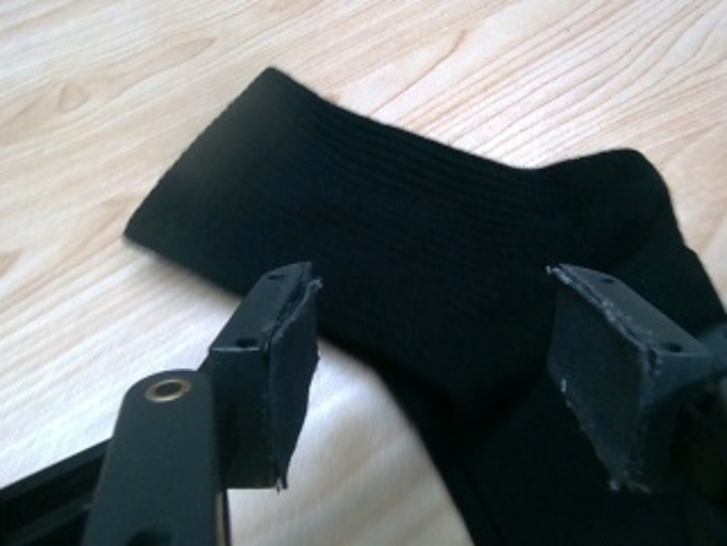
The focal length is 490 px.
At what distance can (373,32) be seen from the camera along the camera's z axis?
20.3 centimetres

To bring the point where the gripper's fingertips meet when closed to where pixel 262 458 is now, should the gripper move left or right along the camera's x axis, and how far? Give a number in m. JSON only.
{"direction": "left", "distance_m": 0.030}

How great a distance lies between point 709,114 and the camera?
0.571 feet

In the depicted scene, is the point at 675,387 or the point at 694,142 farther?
the point at 694,142

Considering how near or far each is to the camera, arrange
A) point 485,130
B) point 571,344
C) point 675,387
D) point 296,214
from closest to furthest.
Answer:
point 675,387 < point 571,344 < point 296,214 < point 485,130

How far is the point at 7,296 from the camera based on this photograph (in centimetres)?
14.9

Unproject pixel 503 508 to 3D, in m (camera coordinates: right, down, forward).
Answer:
(0.031, 0.053, 0.109)

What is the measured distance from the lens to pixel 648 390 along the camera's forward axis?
6.5 centimetres

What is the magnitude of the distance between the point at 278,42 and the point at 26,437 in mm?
163

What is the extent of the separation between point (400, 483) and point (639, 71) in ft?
0.58

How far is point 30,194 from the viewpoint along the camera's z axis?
167mm

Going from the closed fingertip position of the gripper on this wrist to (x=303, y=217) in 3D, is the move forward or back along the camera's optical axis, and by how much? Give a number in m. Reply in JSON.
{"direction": "forward", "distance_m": 0.035}

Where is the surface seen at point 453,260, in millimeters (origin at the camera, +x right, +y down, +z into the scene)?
(26, -4, 143)

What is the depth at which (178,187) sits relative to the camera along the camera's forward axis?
0.516ft

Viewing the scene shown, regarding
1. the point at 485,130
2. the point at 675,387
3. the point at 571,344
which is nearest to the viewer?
the point at 675,387

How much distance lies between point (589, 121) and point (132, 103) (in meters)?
0.17

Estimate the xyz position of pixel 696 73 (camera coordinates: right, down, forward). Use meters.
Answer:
(0.130, -0.078, 0.185)

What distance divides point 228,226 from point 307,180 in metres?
0.03

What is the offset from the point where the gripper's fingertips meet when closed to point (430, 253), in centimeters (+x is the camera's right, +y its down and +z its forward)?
(0.5, -1.3, 3.1)

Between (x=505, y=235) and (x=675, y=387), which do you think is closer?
(x=675, y=387)

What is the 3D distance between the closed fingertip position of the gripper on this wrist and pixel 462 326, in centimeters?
1.6

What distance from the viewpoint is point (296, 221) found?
0.15m

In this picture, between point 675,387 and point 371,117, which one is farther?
point 371,117

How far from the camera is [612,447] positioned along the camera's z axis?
7.3 centimetres

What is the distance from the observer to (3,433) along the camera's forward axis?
12.9 cm

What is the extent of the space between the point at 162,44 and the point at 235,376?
0.18 m

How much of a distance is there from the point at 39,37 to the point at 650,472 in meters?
0.26
